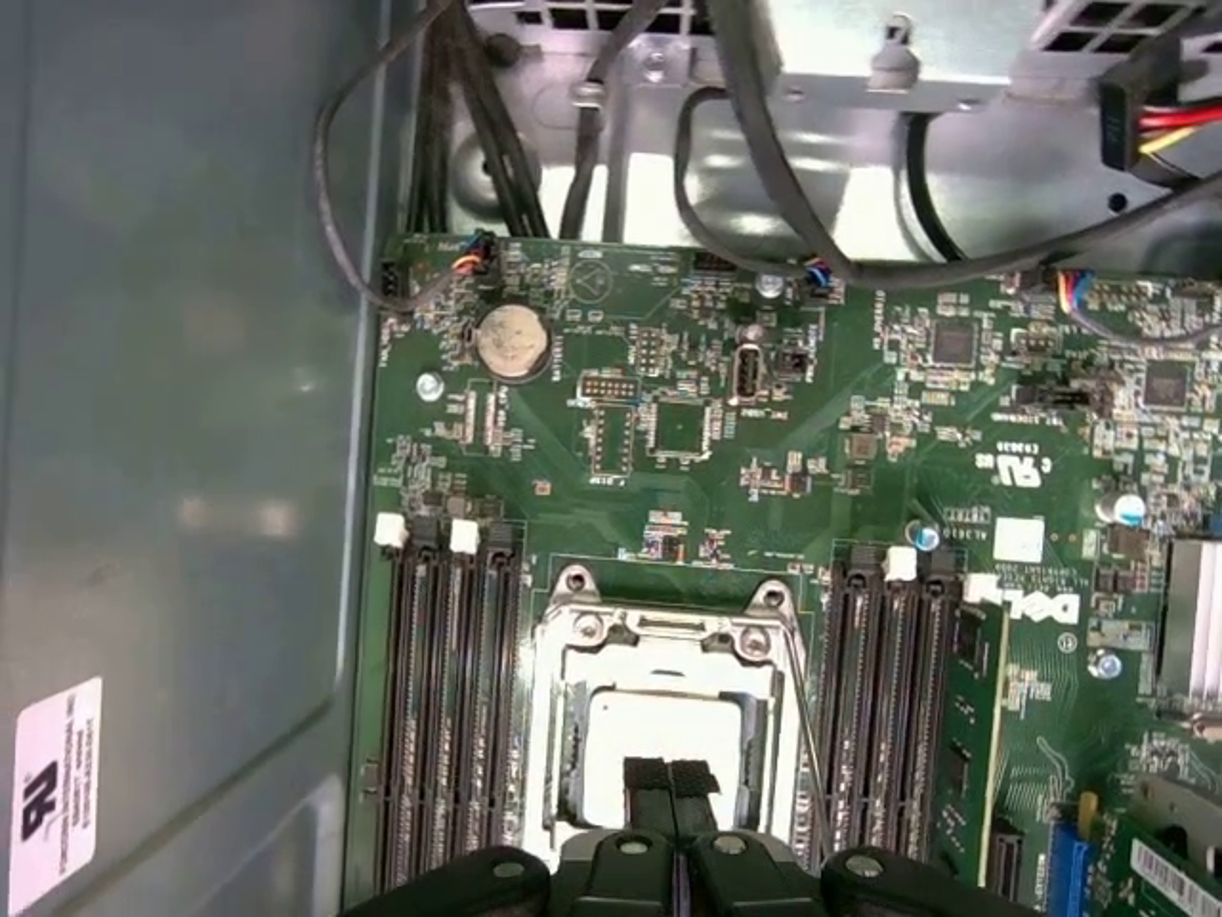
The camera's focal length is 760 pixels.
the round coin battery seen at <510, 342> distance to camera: 21 cm
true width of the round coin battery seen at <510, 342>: 2 cm
